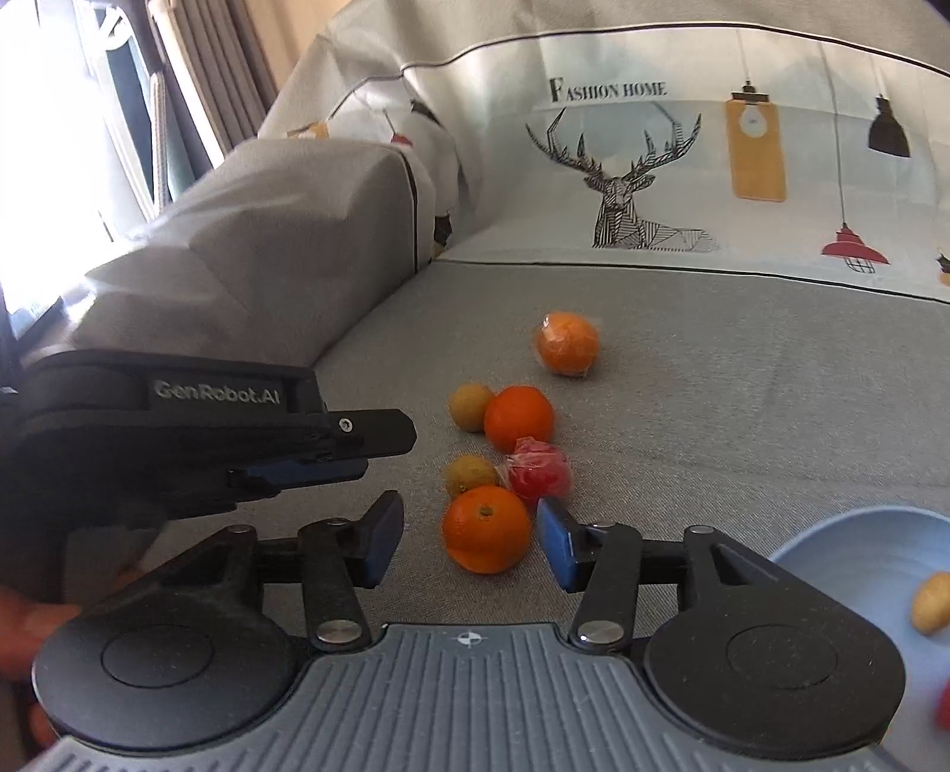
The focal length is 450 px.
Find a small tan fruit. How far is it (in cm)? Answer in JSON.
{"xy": [469, 400], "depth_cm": 24.8}
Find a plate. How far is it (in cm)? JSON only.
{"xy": [839, 556], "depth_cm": 12.6}
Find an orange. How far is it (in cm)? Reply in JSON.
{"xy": [486, 526], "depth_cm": 17.7}
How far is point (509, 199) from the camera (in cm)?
46.9
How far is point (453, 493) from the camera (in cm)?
21.0
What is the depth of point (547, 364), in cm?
27.2
